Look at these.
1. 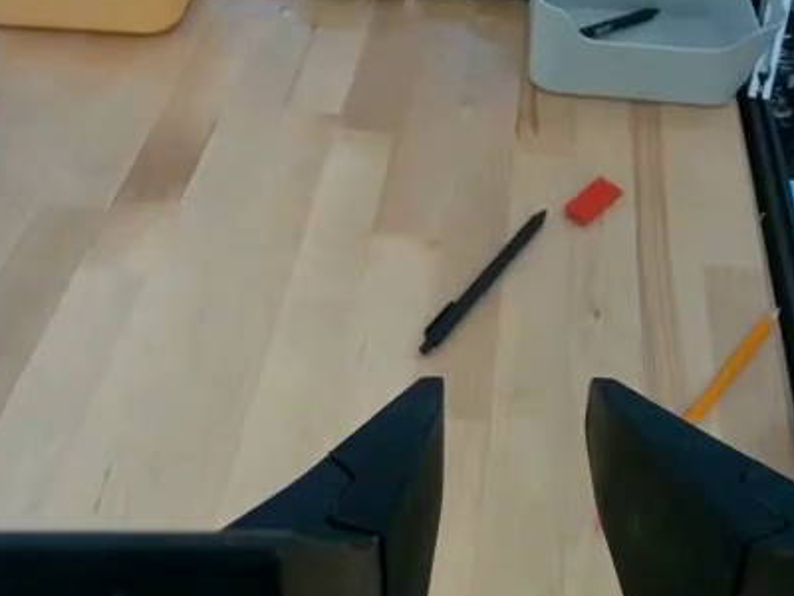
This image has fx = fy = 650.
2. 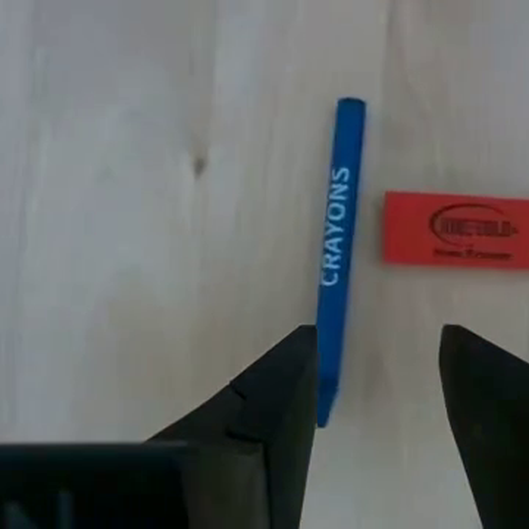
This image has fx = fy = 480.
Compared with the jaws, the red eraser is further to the right in the image.
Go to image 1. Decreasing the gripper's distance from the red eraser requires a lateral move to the right.
